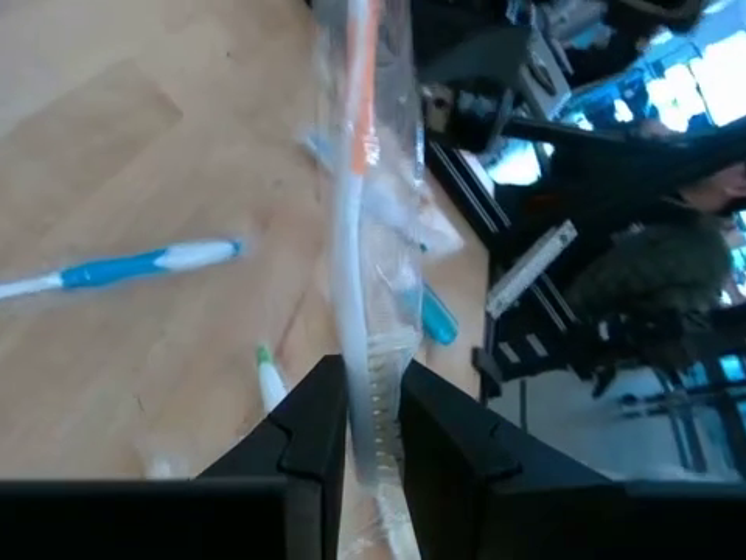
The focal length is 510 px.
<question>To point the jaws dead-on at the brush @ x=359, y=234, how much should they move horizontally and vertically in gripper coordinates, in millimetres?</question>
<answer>left: 1 mm and up: 28 mm</answer>
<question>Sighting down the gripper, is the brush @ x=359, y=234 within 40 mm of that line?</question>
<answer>yes</answer>
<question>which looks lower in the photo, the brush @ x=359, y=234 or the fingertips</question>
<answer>the fingertips</answer>
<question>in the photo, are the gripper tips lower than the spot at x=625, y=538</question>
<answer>no</answer>
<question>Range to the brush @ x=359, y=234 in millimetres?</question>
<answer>112 mm</answer>
